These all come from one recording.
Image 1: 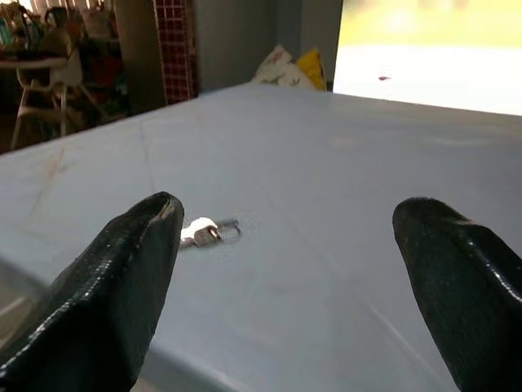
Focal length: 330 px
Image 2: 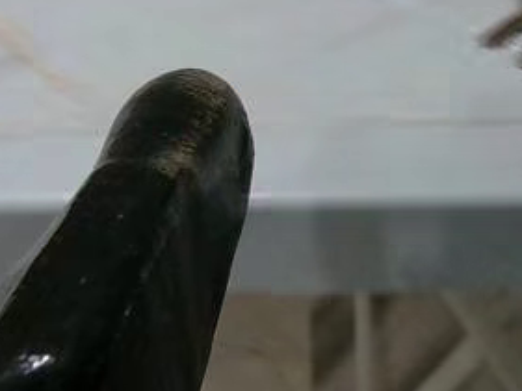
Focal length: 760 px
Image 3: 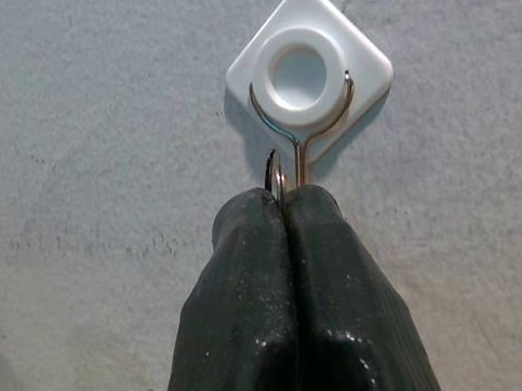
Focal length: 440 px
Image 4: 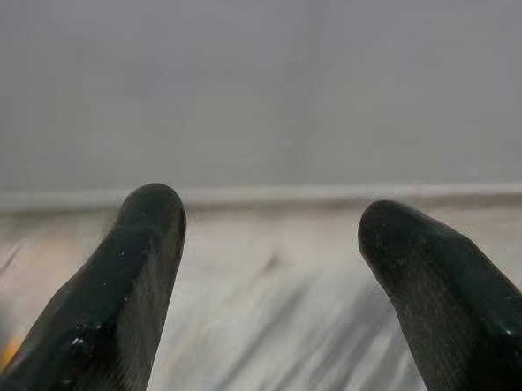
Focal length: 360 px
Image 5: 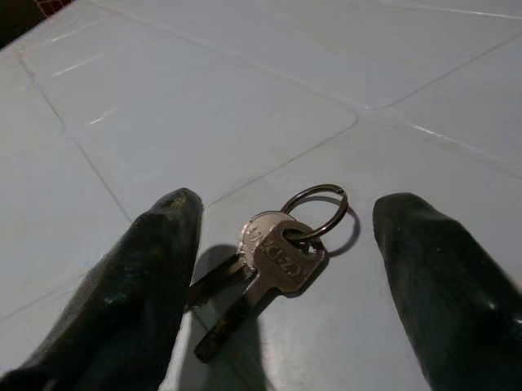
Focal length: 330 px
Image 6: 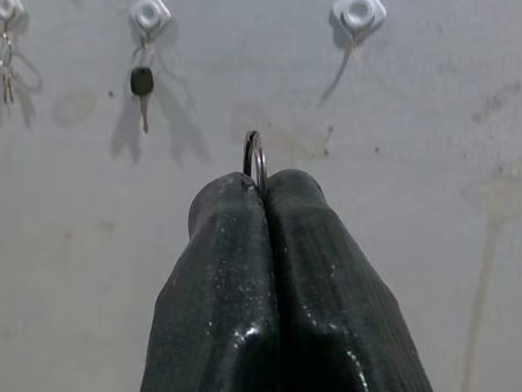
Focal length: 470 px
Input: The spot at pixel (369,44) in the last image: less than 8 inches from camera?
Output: No.
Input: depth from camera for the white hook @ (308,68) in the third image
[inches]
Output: 5.0 inches.
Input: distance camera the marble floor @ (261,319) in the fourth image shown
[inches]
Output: 31.6 inches.
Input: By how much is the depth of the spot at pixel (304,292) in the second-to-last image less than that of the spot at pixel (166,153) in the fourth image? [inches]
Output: 28.1 inches.
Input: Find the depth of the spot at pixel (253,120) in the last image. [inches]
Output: 21.0 inches.
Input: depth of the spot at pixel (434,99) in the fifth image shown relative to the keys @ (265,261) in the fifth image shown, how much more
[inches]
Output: 2.1 inches.
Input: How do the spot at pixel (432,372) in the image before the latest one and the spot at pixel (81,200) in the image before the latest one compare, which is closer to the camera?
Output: The spot at pixel (432,372) in the image before the latest one.
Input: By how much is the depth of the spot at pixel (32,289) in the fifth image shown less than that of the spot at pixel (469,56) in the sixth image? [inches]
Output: 13.0 inches.
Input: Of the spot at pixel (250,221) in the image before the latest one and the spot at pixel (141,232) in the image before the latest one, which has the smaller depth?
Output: The spot at pixel (141,232) in the image before the latest one.
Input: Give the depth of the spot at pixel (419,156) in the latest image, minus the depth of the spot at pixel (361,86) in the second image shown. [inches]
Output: 9.4 inches.
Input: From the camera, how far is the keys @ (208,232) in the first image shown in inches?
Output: 11.5 inches.
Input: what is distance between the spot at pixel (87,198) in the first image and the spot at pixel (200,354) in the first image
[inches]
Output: 9.6 inches.
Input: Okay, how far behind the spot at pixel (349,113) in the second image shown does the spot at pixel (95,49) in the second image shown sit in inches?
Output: 1.5 inches.
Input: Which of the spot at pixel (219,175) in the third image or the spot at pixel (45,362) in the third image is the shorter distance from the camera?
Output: The spot at pixel (219,175) in the third image.
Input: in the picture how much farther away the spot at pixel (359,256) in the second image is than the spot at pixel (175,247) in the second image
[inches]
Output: 5.9 inches.
